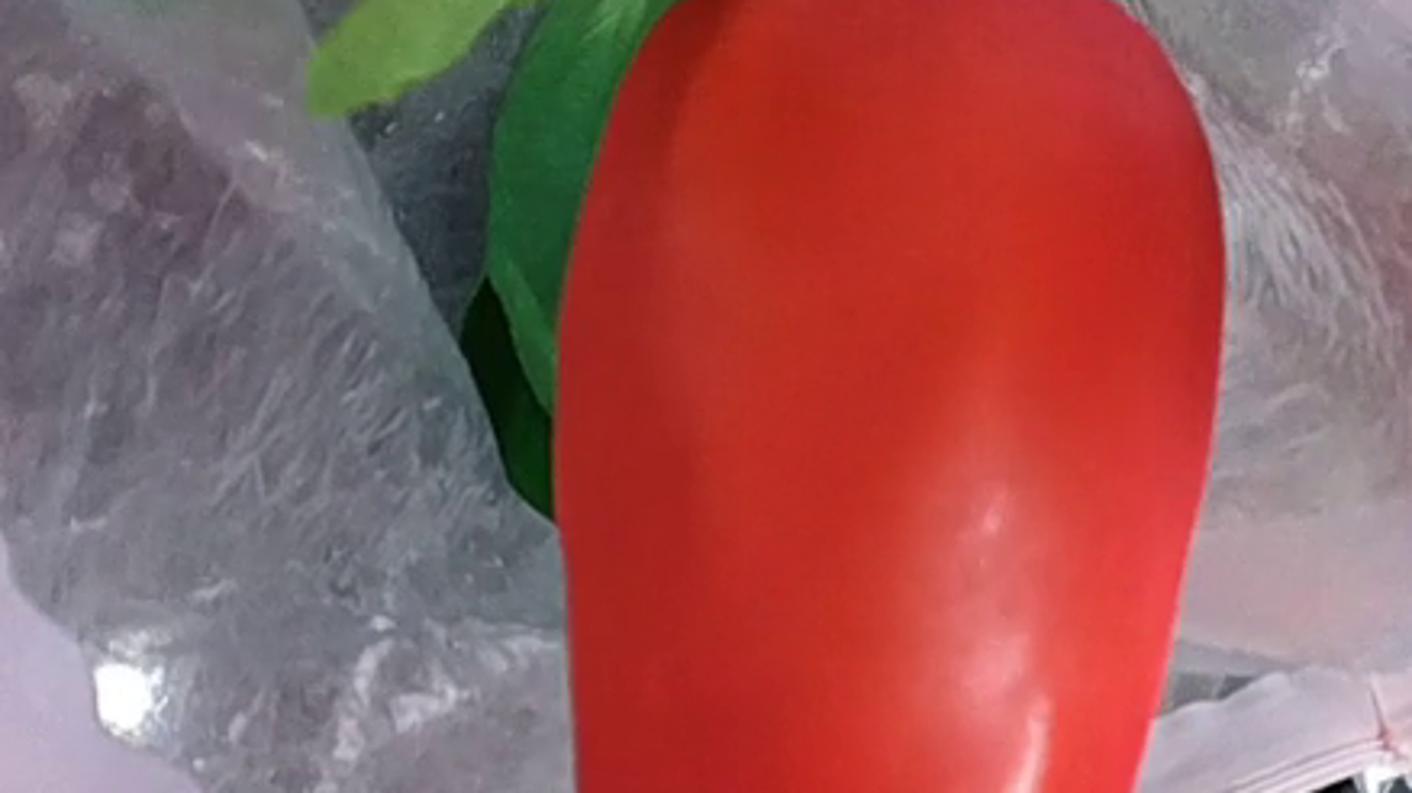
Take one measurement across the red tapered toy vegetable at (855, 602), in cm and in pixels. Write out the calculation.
Real span ≈ 3.6 cm
Edges: (568, 592), (1171, 614)
Span in the image = √((1171 - 568)² + (614 - 592)²) = 603 px
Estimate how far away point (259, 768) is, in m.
0.206
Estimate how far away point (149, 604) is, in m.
0.193
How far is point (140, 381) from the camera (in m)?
0.186
